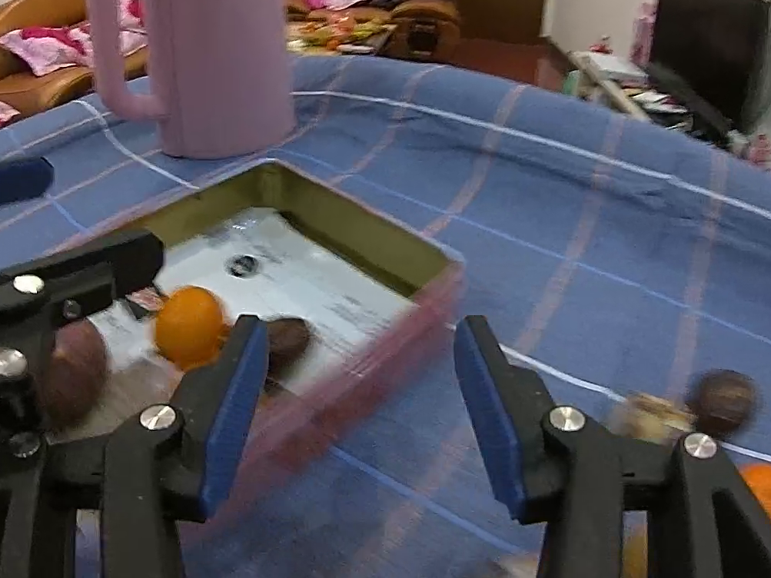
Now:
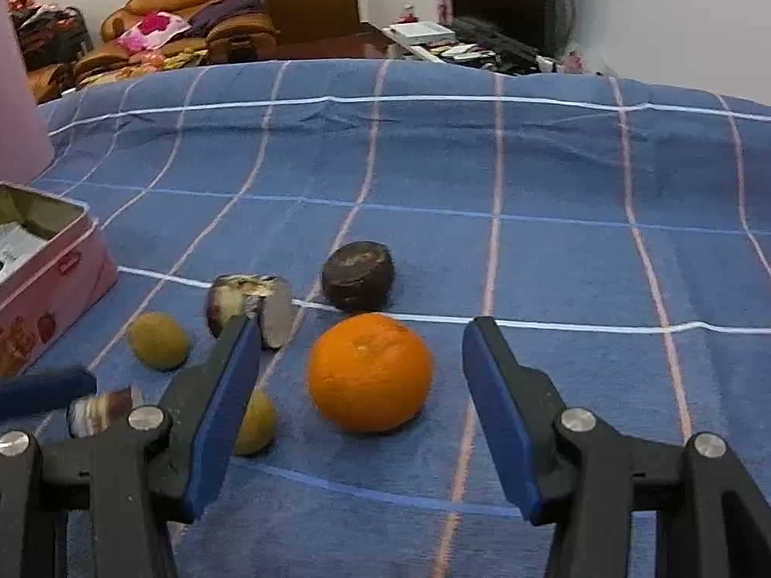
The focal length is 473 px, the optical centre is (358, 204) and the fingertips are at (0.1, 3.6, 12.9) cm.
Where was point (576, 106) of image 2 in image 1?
out of view
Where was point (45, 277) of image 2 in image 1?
[404, 342]
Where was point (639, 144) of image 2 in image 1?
out of view
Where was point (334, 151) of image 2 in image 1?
[670, 239]
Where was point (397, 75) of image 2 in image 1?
[735, 176]
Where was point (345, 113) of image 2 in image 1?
[685, 201]
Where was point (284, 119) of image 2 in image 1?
[620, 184]
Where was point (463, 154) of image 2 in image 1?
out of view
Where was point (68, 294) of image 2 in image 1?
[414, 360]
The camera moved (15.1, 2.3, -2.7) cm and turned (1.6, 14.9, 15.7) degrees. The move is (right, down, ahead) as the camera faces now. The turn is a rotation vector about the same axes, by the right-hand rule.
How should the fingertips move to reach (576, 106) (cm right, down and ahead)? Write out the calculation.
Match in image 1: out of view, so can't triangulate
Depth ~ 29.5 cm
Right of the camera ~ 14.9 cm
Down from the camera ~ -6.8 cm
Offset = (right, down, depth) - fingertips = (14.9, -6.8, 29.5) - (0.1, 3.6, 12.9) = (14.8, -10.4, 16.6) cm
Between the fingers? no
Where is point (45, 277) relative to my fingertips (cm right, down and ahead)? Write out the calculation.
Match in image 1: (404, 342)
Lens distortion: too large to triangulate
Depth ~ 20.9 cm
Right of the camera ~ -16.6 cm
Down from the camera ~ 3.8 cm
Offset = (right, down, depth) - fingertips = (-16.6, 3.8, 20.9) - (0.1, 3.6, 12.9) = (-16.7, 0.2, 8.0) cm
Between the fingers? no
